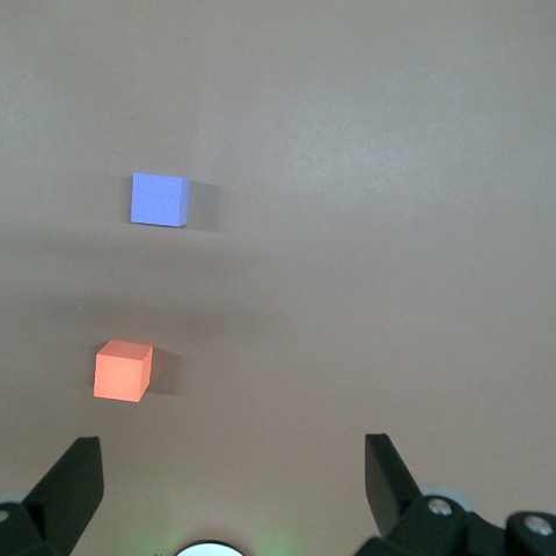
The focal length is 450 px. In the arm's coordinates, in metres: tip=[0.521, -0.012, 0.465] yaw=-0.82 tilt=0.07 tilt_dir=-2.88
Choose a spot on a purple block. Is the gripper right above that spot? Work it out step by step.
Purple block: pixel (162, 200)
Where the gripper would land: (263, 263)
Offset right in the picture ≈ -0.122 m
Offset up in the picture ≈ 0.088 m
Picture right, in the arm's axes = (cos(yaw), sin(yaw)) = (cos(-0.82), sin(-0.82)) = (0.682, -0.731)
Picture up, in the arm's axes = (-sin(yaw), cos(yaw)) = (0.731, 0.682)
Move = offset right × picture right + offset up × picture up = -0.122 × (0.682, -0.731) + 0.088 × (0.731, 0.682) = (-0.019, 0.149) m
Goal = tip + move = (0.521, -0.012) + (-0.019, 0.149) = (0.502, 0.137) m
Distance to move = √((-0.019)² + 0.149²) = 0.150 m
Lined up (within 0.02 m)? 0.150 ≥ 0.02, so no
